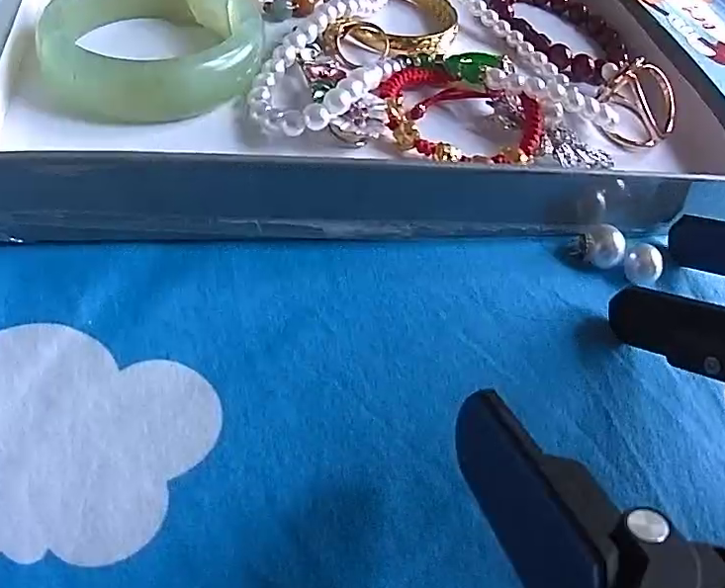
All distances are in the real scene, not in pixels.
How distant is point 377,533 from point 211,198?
86 millimetres

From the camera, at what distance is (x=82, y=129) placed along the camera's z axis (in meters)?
0.165

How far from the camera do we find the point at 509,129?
0.214m

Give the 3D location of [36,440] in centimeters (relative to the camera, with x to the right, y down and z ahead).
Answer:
(-6.8, 3.3, 11.5)

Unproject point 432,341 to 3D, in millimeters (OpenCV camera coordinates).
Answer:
(18, 12, 158)

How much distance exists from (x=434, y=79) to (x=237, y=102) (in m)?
0.075

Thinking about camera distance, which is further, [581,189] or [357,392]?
[581,189]

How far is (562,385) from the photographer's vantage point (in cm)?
16.0

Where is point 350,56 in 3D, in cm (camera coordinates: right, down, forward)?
(-0.2, -8.9, 22.0)

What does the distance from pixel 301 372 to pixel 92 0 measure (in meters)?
0.154

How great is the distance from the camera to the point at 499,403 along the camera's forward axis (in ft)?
0.364

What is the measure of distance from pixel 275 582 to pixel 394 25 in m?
0.217

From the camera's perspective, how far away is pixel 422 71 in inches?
8.37

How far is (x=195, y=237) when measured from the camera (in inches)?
5.98

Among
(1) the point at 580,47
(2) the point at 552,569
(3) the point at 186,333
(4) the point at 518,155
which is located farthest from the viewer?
(1) the point at 580,47

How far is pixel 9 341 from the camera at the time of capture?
12.5 centimetres

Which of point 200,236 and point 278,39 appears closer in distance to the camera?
point 200,236

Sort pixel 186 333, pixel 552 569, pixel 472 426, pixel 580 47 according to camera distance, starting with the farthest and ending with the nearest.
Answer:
1. pixel 580 47
2. pixel 186 333
3. pixel 472 426
4. pixel 552 569

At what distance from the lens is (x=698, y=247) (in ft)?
0.622

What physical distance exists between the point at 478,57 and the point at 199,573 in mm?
197

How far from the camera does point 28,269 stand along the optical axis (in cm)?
13.7

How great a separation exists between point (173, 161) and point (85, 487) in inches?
2.91

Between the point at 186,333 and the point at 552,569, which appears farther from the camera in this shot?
the point at 186,333
